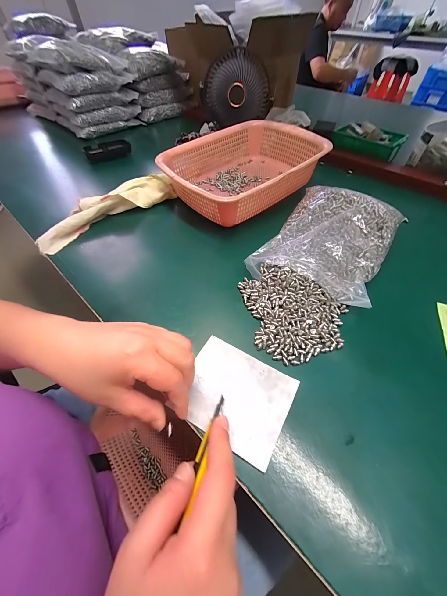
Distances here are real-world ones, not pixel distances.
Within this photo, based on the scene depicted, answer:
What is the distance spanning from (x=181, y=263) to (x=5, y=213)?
6.276ft

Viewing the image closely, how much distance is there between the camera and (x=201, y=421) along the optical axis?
0.225 metres

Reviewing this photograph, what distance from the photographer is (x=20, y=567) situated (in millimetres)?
142

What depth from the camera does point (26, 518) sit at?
0.520ft

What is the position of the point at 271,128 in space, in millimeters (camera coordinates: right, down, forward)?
(108, -377, 512)

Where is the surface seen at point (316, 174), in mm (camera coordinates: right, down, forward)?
(239, -317, 588)

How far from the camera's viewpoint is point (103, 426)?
370 mm

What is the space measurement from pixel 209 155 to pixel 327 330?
0.440 meters

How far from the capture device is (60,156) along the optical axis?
2.738 ft

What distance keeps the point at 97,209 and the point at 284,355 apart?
0.391 metres

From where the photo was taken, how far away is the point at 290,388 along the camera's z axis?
237 mm

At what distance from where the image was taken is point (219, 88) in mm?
566

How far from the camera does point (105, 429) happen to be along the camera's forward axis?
0.372 meters

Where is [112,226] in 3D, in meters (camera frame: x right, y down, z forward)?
(-0.211, -0.135, 0.436)

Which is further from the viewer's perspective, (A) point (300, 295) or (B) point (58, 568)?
(A) point (300, 295)

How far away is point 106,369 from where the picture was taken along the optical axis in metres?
0.176

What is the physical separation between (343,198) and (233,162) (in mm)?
289

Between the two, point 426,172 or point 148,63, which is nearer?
point 426,172

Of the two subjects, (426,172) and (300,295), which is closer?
(300,295)

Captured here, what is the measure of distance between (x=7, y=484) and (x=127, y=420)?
269 millimetres

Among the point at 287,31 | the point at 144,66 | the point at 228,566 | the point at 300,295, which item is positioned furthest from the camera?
the point at 144,66

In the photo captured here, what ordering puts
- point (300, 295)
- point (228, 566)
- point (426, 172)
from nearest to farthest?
point (228, 566) → point (300, 295) → point (426, 172)

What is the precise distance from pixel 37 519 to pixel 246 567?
0.835 ft
